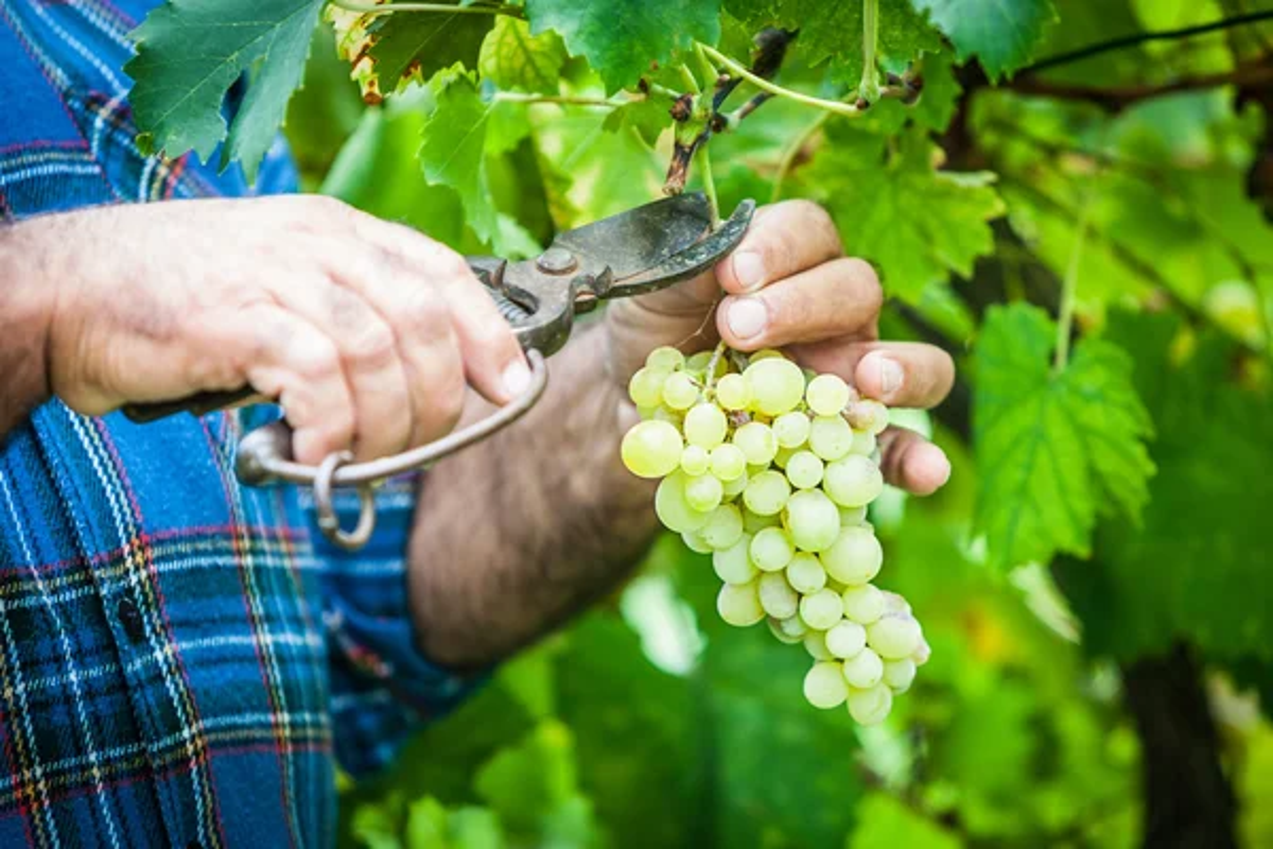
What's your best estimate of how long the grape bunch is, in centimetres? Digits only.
13.8
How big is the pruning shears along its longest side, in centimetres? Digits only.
19.3
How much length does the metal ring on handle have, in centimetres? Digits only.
2.9
